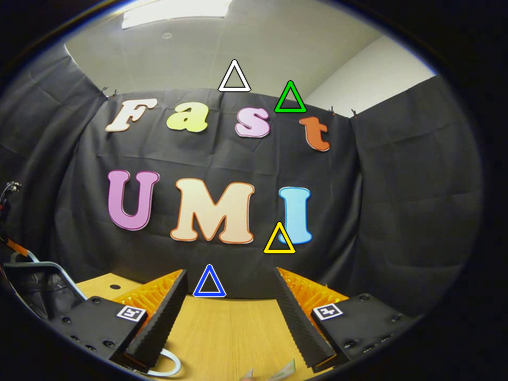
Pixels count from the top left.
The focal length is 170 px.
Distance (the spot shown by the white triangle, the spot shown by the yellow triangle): 92.2 in
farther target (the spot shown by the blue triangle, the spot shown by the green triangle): the spot shown by the green triangle
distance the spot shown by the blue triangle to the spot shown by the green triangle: 111.8 in
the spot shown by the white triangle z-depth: 72.5 in
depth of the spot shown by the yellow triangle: 30.6 in
